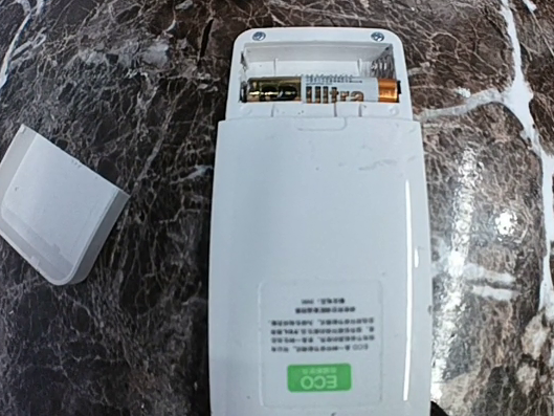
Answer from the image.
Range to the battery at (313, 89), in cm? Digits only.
9.3
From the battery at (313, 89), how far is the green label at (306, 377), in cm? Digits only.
7.4
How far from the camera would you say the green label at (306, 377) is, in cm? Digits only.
7.8
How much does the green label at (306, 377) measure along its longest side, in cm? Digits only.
1.5
